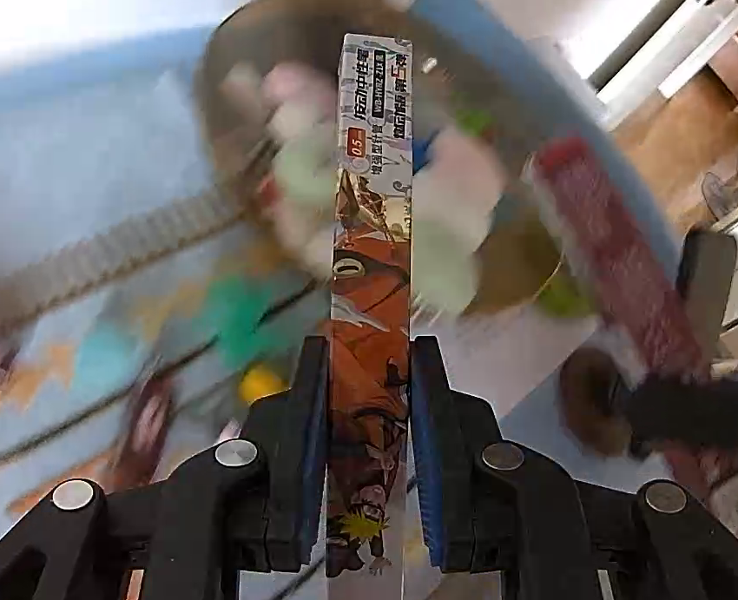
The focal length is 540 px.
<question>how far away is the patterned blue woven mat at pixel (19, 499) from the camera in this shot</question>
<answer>19.3cm</answer>
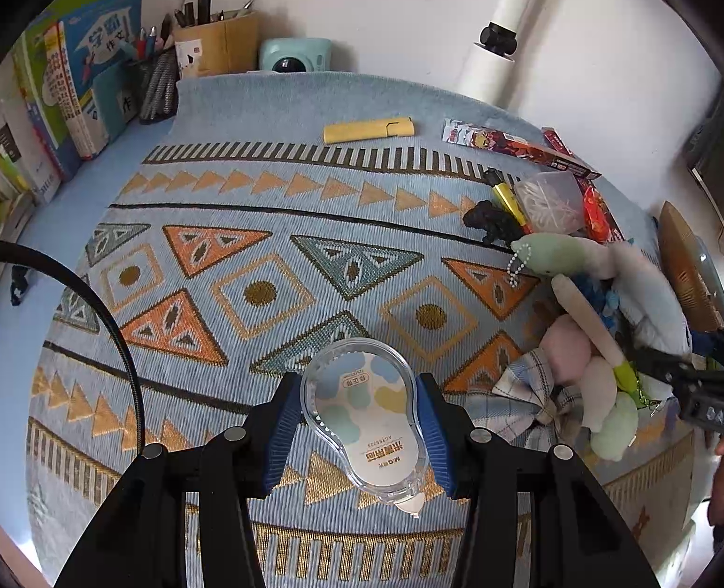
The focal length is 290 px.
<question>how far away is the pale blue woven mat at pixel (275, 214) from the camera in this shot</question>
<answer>18.3cm</answer>
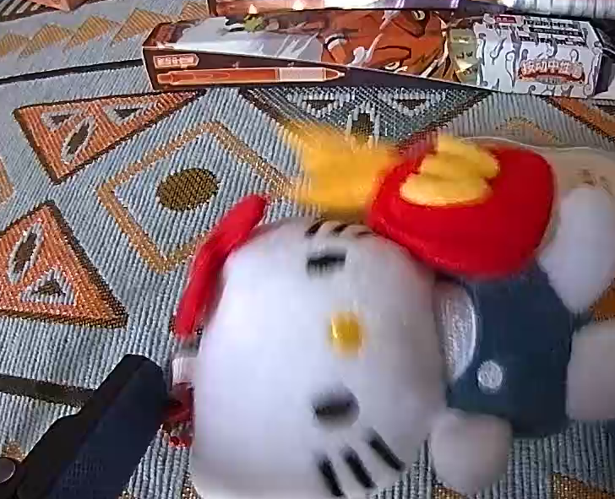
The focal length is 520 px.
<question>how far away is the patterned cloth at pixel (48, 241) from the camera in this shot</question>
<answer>14.4cm</answer>
